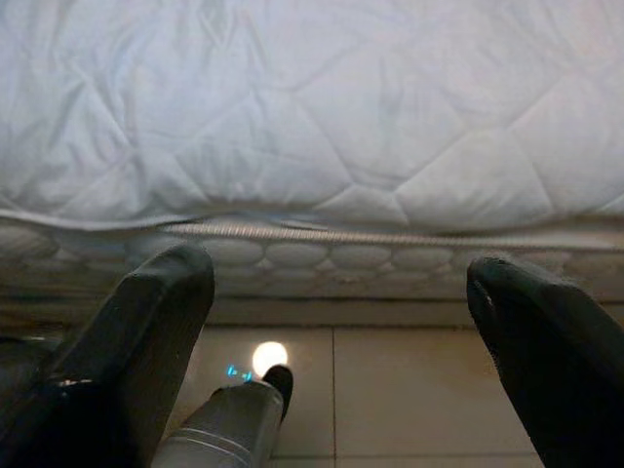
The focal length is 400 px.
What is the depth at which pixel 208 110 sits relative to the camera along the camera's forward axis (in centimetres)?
32.3

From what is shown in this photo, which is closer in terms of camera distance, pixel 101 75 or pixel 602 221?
pixel 101 75

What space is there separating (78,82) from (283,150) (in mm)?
175

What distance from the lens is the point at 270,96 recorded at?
0.329 m

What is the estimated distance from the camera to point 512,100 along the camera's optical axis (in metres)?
0.351

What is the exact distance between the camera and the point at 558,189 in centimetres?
36.0

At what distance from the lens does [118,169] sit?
0.321 metres

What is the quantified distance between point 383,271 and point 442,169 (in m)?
0.155

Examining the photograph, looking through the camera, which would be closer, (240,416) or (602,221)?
(240,416)

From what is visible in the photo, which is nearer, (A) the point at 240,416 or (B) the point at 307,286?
(A) the point at 240,416

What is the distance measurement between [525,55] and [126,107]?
0.355 metres

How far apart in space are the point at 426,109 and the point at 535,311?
0.985 feet

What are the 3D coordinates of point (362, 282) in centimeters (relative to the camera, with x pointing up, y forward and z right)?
(-6.3, 48.5, 6.1)

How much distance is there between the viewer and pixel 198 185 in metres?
0.329

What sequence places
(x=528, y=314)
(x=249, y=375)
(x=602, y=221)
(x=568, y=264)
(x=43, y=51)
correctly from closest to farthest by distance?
1. (x=528, y=314)
2. (x=43, y=51)
3. (x=602, y=221)
4. (x=568, y=264)
5. (x=249, y=375)

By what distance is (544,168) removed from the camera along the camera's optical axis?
352mm

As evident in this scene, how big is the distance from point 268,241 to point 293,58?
16.7 cm

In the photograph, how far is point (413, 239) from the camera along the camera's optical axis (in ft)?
1.293

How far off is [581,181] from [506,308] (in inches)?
13.79

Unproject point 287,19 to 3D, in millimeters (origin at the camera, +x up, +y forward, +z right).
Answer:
(189, 353, -22)

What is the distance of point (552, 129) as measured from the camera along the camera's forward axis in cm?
35.1

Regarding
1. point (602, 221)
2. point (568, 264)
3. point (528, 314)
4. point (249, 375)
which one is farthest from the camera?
point (249, 375)

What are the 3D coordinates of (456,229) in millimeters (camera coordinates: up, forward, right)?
(1, 382, 140)
